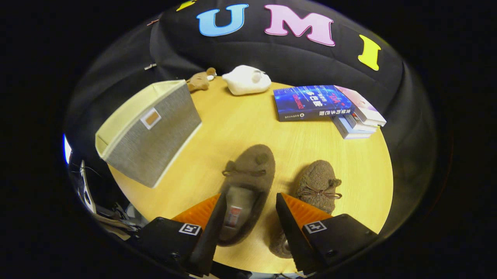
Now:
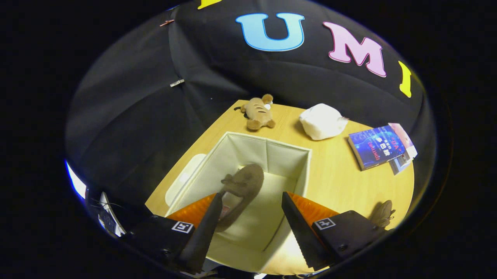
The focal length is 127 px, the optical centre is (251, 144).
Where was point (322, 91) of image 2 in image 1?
[261, 62]
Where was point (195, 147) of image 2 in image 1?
hidden
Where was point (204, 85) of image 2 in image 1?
[170, 67]
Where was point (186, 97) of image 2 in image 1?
[156, 77]
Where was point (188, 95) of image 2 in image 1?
[158, 75]
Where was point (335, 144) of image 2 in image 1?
[257, 99]
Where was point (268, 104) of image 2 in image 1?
[212, 75]
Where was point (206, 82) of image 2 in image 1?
[172, 64]
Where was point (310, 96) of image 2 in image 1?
hidden
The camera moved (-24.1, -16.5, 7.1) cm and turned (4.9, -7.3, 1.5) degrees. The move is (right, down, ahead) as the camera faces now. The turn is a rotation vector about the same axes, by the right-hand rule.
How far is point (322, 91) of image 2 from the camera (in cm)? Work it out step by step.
Same point in image 1: (261, 62)
Lens distortion: too large to triangulate
Depth ≈ 51.7 cm
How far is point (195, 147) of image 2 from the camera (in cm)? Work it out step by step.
Same point in image 1: hidden, so can't triangulate
Depth ≈ 48.4 cm
